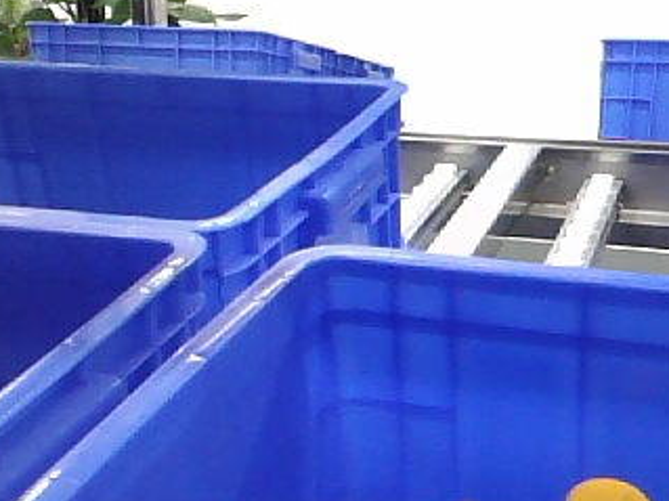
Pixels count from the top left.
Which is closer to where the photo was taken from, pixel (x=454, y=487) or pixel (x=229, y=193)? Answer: Pixel (x=454, y=487).
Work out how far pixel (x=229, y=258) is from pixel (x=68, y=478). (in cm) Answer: 22.1 cm.
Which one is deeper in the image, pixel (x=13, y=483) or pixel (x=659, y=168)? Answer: Pixel (x=659, y=168).
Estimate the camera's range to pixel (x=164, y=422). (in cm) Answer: 37.4 cm.
